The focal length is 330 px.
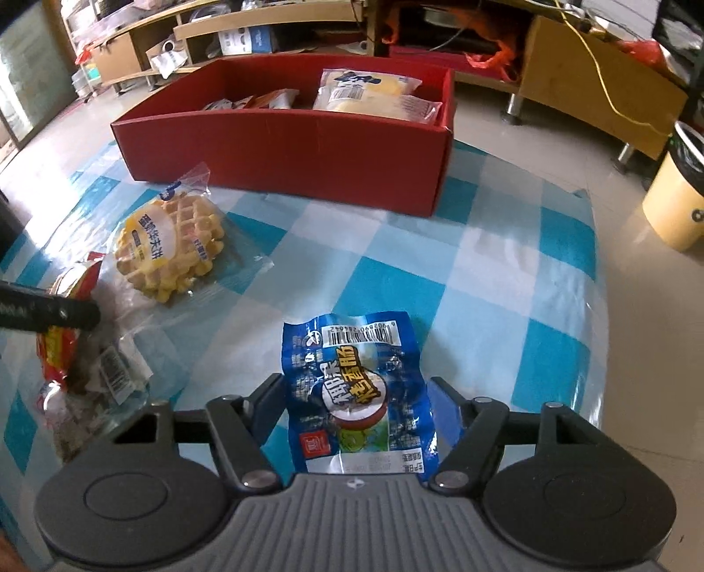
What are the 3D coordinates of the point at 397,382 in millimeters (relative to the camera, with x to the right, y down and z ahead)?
(17, 32, 134)

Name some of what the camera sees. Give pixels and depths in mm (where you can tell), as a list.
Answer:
- wrapped waffle [170,246]: 174 mm
- red box [286,149]: 194 mm
- blue snack packet [352,373]: 133 mm
- yellow bin [677,211]

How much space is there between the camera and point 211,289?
189mm

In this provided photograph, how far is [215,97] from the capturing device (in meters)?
0.31

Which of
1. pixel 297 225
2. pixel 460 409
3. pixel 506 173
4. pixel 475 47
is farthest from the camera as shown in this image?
pixel 475 47

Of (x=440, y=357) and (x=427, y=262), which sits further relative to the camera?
(x=427, y=262)

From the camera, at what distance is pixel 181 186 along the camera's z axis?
0.643 feet

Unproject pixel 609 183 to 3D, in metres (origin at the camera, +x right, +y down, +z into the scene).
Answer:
(0.681, -0.330, 0.636)

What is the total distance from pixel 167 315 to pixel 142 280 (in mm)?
27

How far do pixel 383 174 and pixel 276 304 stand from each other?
0.10 m

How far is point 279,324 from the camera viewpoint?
179mm

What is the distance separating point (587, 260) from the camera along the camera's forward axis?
0.645 feet

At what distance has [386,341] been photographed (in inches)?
5.62

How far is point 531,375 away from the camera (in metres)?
0.16

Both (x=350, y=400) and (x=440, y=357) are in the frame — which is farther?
(x=440, y=357)

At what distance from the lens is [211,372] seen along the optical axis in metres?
0.17

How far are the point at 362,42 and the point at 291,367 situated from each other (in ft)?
3.19

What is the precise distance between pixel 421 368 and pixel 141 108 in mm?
326
